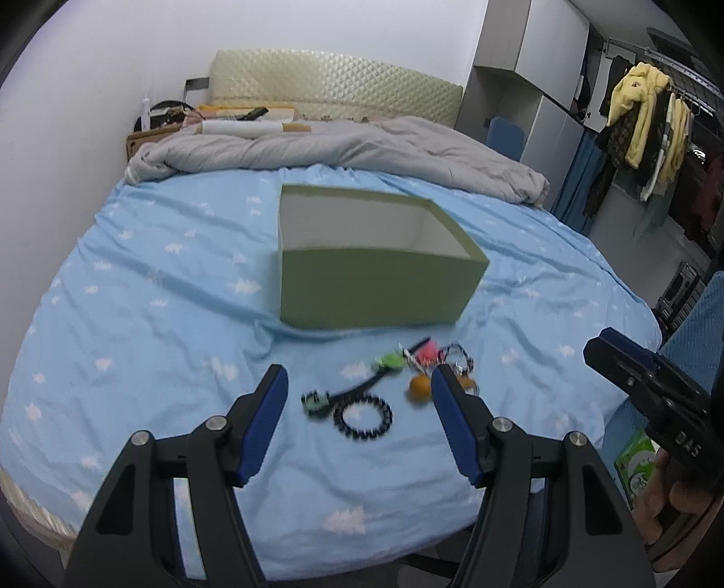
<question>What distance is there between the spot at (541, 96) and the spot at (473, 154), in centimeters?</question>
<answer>Approx. 116.8 centimeters</answer>
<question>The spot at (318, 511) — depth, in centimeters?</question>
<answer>Approx. 17.5 centimeters</answer>
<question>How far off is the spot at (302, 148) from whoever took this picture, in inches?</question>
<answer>Approx. 27.7 inches</answer>
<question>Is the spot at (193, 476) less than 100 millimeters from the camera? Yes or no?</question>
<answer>Yes</answer>
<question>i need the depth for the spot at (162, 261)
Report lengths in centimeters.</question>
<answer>Approx. 34.8 centimeters</answer>
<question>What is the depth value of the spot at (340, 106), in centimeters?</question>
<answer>Approx. 150.5 centimeters</answer>
